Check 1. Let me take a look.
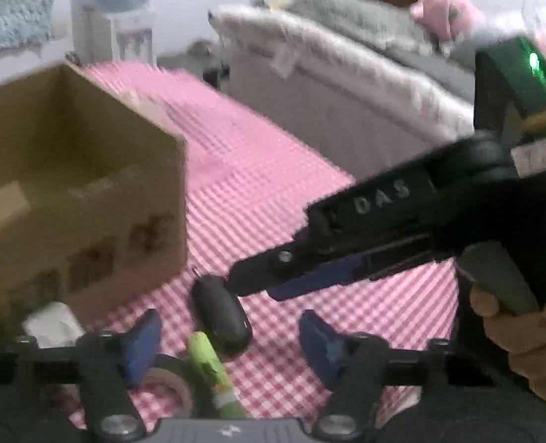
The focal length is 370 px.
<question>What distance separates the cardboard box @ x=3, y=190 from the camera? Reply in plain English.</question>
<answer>I'd say 31.4 cm.</answer>
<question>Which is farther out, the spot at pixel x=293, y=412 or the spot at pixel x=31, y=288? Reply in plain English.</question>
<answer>Farther: the spot at pixel x=293, y=412</answer>
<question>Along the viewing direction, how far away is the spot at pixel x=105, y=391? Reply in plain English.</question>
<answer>Roughly 6.6 cm.</answer>
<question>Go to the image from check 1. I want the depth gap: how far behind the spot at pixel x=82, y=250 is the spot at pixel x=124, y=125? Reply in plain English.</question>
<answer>Close to 6.0 cm.</answer>
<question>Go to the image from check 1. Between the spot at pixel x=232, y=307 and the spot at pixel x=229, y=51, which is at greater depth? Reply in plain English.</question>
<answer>That's the spot at pixel x=229, y=51.</answer>
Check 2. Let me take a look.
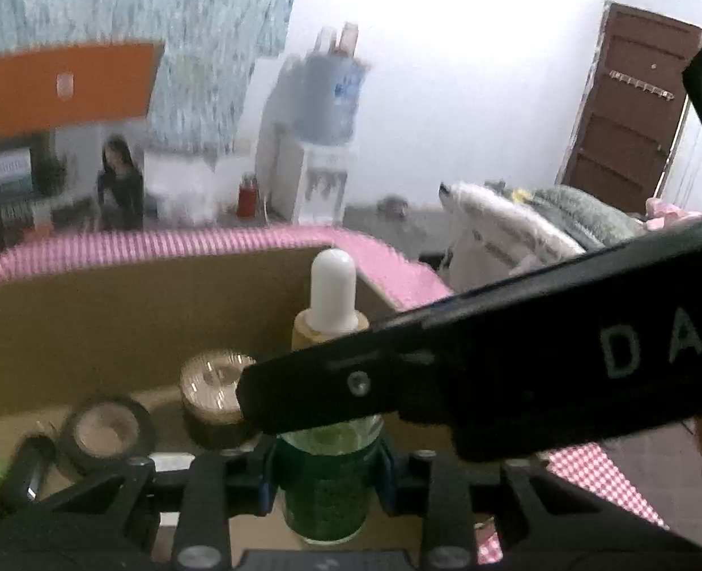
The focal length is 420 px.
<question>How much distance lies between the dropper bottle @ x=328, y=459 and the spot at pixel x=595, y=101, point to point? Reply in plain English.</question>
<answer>They're about 345.3 cm apart.</answer>
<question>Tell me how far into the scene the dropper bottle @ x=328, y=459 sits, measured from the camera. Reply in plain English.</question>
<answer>The depth is 9.9 cm.</answer>
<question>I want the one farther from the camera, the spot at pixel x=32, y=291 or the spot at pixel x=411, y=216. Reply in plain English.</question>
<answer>The spot at pixel x=411, y=216 is more distant.</answer>
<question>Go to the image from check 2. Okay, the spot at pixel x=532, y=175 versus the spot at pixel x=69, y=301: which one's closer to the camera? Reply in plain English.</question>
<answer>The spot at pixel x=69, y=301, I think.</answer>
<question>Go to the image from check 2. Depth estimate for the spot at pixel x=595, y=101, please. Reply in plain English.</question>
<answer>Around 260.1 cm.</answer>
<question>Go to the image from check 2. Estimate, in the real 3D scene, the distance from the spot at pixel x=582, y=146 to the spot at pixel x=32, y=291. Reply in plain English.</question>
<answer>Roughly 341.6 cm.</answer>
